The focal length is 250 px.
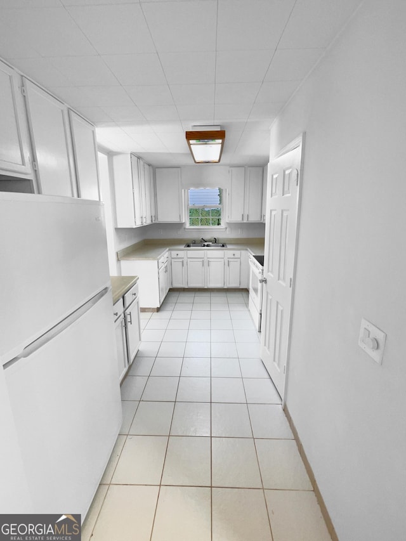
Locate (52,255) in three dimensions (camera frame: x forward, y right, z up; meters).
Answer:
(1.02, -0.62, 0.06)

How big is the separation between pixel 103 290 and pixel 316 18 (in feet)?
5.66

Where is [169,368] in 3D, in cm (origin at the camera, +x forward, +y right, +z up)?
(259, -35, -103)

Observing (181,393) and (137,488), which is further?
(181,393)

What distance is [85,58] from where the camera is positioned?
4.43 feet

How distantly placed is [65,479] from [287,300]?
5.49ft

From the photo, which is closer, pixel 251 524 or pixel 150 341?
pixel 251 524

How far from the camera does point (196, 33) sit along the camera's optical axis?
117 centimetres

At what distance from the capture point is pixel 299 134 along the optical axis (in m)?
1.68

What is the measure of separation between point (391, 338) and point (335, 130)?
0.99 m

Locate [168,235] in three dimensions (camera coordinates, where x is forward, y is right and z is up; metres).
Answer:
(5.35, -0.75, 0.76)

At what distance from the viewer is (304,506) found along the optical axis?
4.54 feet

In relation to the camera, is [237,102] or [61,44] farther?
[237,102]

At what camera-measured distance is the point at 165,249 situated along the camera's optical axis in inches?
185

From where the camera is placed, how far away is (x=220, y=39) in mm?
1209

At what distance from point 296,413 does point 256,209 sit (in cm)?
378

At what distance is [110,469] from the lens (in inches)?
62.8

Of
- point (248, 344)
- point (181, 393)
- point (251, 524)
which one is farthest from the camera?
point (248, 344)

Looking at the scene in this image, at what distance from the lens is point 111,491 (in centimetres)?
146

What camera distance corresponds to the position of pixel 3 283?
78 cm

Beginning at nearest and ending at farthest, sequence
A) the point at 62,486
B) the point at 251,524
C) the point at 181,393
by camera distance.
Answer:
the point at 62,486 < the point at 251,524 < the point at 181,393

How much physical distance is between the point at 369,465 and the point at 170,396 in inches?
63.2

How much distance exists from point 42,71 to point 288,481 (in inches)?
113
